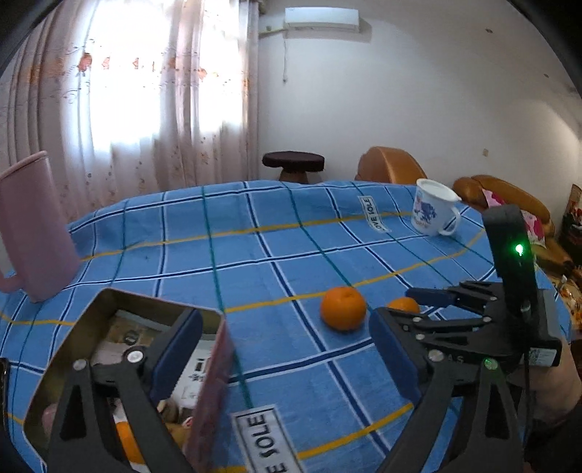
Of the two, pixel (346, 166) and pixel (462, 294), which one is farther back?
pixel (346, 166)
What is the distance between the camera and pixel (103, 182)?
about 74.6 centimetres
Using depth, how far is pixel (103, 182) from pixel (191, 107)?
about 80.5 centimetres
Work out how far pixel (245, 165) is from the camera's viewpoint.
about 213.1 centimetres
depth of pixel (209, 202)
about 36.3 centimetres
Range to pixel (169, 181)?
about 120.4 centimetres
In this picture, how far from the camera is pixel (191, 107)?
about 118.4 centimetres
